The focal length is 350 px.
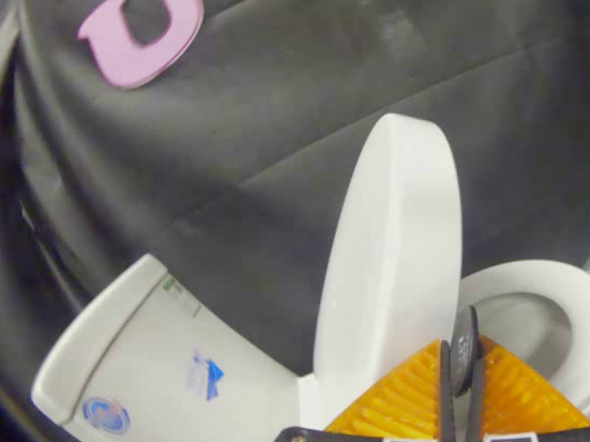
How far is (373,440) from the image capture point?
0.071m

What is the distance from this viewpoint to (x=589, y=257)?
72.1 centimetres

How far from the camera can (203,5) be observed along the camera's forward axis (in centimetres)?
60.7

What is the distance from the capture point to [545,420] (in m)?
0.064

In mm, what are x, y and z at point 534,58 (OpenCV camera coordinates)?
(475, -420, 550)

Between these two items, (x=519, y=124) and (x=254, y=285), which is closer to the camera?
(x=519, y=124)

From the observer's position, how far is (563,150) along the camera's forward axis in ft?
2.019

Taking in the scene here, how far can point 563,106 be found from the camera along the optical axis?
578mm

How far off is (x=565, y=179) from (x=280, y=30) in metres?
0.764

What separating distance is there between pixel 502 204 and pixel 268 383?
0.632 m

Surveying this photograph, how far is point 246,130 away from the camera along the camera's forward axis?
695mm

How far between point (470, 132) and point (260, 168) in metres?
0.440

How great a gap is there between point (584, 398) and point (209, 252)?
0.752 m

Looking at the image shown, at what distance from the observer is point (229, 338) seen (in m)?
0.482

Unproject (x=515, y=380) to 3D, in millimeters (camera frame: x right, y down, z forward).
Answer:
(65, 63, 87)

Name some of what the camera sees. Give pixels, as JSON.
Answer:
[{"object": "raised plastic toilet lid", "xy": [389, 262]}]

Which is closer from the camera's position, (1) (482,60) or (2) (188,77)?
(1) (482,60)
